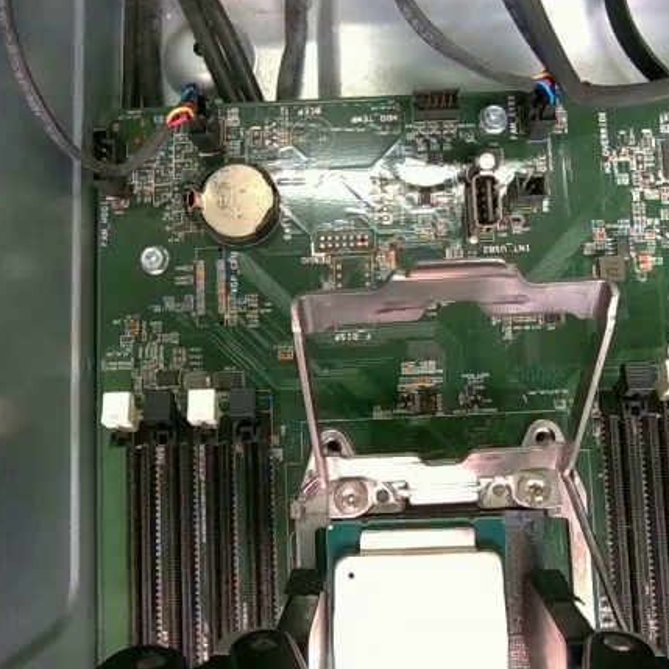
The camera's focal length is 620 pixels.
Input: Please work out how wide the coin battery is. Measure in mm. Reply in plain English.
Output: I'd estimate 23 millimetres.
